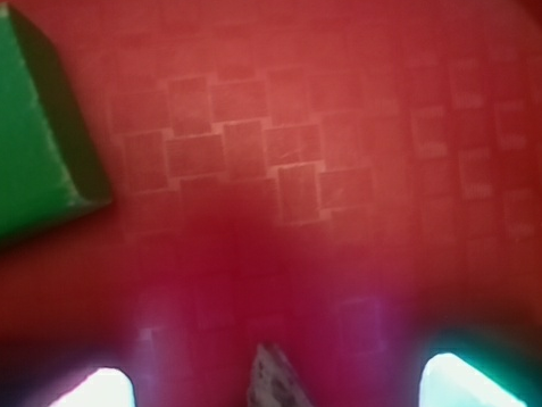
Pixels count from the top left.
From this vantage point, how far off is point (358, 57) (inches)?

approximately 3.3 inches

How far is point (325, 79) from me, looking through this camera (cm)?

approximately 8.2 centimeters

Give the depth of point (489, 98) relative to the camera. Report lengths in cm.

approximately 8.5 centimeters

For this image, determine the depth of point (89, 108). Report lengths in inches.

approximately 3.0 inches

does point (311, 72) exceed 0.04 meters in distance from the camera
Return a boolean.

true

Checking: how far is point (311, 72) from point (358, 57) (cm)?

approximately 1.1 centimeters

